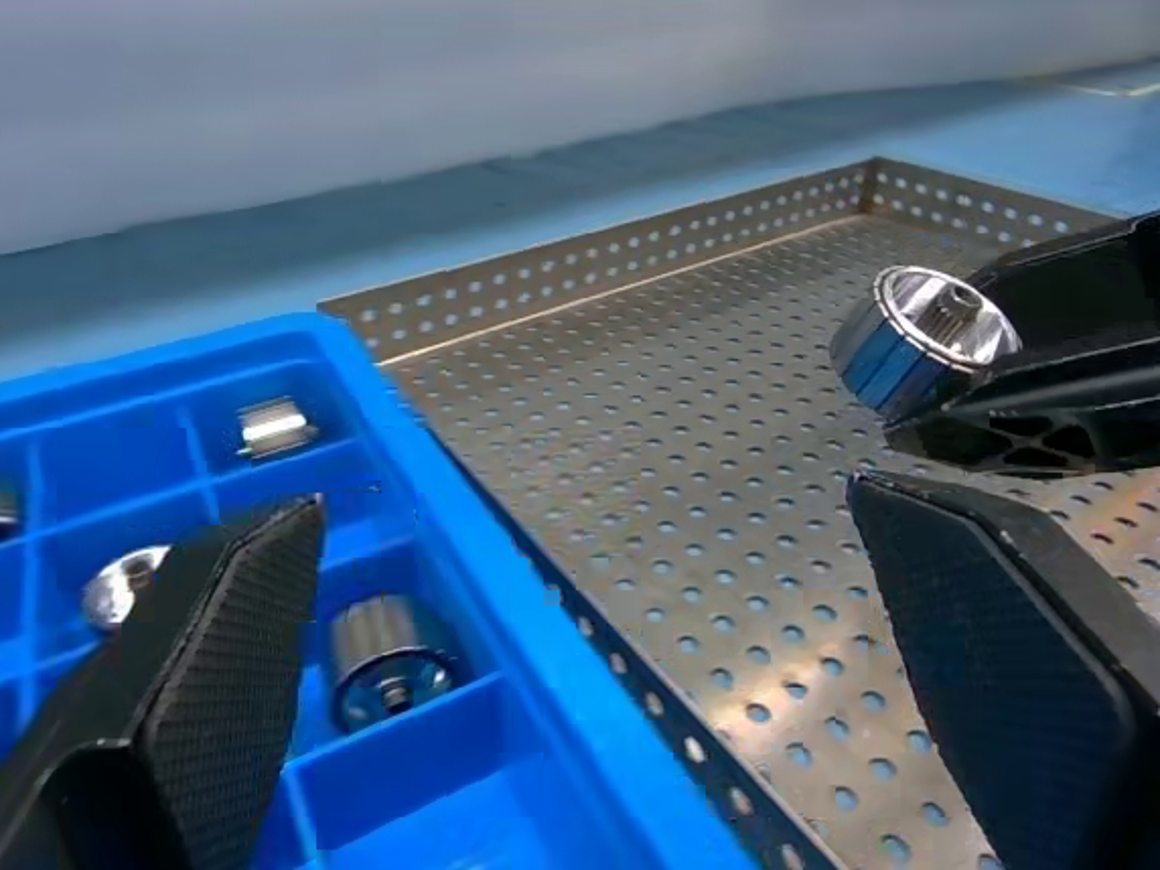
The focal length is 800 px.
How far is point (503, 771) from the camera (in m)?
0.199
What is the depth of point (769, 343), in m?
0.398
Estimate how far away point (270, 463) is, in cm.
25.9
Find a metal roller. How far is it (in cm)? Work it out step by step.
Position in the image: (913, 343)
Edges: (845, 385), (975, 291)
Size in pixels = √((975 − 845)² + (385 − 291)²) = 160 px
Actual size ≈ 3.3 cm
Distance from the camera = focal length × actual size ÷ size in pixels = 800 × 3.3 ÷ 160 = 16.5 cm
